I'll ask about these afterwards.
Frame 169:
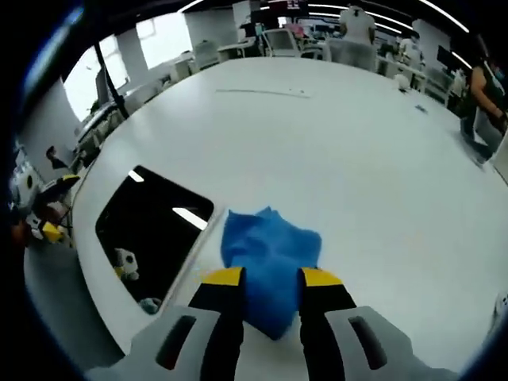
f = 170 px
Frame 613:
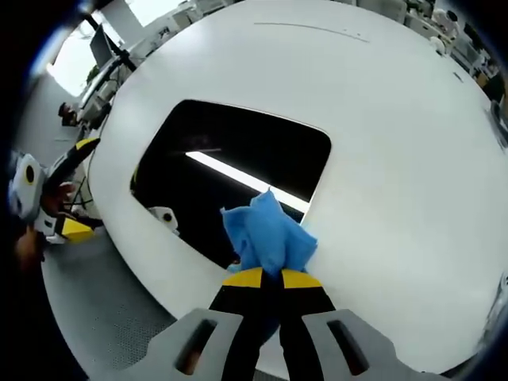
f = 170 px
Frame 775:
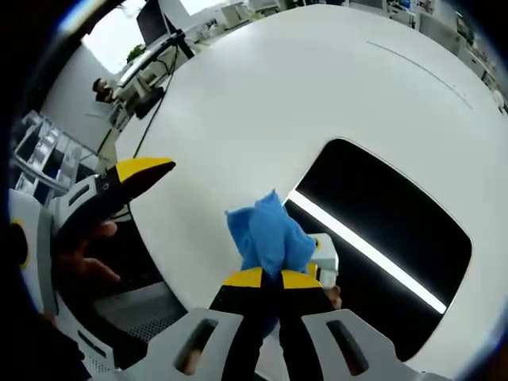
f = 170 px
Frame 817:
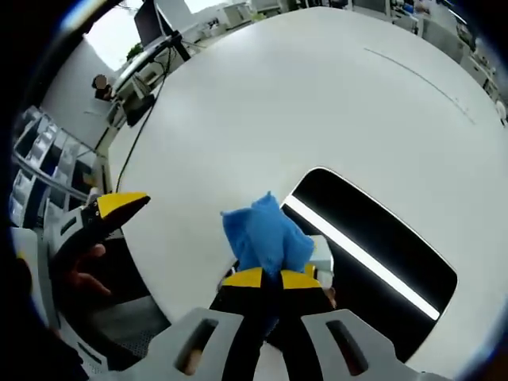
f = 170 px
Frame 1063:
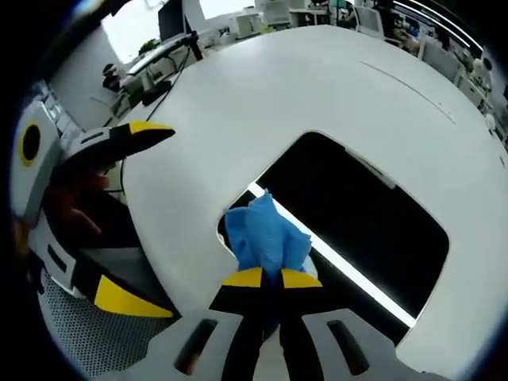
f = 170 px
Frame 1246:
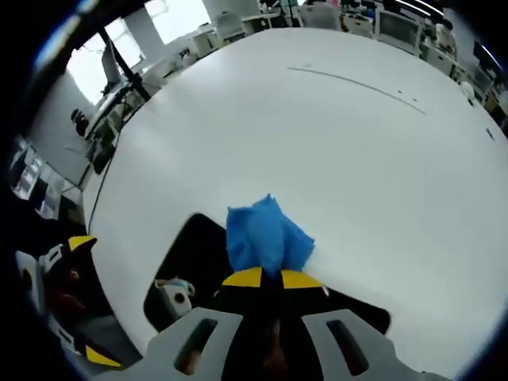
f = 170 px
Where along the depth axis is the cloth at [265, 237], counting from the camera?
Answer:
approx. 12.4 centimeters
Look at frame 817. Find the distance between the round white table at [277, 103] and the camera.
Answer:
approx. 19.7 centimeters
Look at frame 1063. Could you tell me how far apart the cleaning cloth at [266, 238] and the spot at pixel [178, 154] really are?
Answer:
approx. 18.4 centimeters
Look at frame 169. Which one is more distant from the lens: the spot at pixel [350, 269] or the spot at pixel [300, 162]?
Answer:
the spot at pixel [300, 162]
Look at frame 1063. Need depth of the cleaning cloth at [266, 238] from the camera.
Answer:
approx. 12.3 centimeters
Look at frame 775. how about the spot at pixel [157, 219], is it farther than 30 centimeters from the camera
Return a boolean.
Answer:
false
